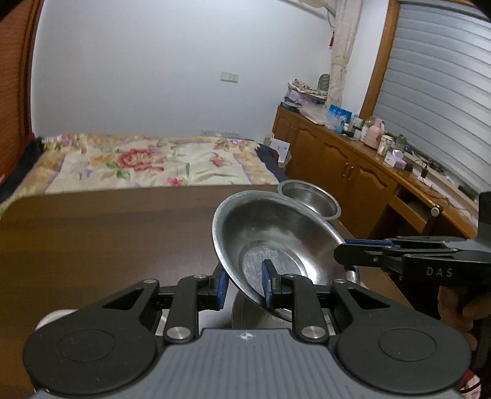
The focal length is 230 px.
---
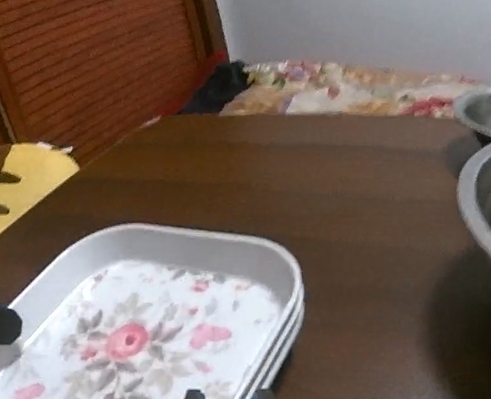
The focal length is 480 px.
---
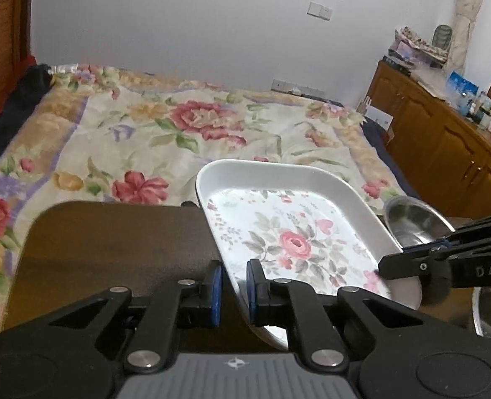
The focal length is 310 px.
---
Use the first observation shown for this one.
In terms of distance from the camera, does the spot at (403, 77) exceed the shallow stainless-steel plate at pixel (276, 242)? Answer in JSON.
{"estimate": true}
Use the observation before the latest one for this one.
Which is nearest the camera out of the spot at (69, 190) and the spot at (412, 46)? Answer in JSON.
{"estimate": "spot at (69, 190)"}
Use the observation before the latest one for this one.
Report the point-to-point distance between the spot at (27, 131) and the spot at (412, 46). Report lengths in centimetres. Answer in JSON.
{"estimate_cm": 168}
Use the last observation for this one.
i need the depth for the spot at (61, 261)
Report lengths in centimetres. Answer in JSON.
{"estimate_cm": 23}
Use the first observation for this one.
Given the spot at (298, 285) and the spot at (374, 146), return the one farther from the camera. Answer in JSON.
{"estimate": "spot at (374, 146)"}
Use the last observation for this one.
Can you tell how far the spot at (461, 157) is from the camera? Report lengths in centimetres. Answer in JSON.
{"estimate_cm": 131}
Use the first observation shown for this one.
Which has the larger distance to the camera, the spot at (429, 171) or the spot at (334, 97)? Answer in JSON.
{"estimate": "spot at (334, 97)"}
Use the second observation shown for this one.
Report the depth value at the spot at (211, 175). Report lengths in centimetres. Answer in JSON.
{"estimate_cm": 41}
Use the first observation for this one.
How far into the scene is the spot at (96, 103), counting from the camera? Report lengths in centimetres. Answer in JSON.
{"estimate_cm": 148}
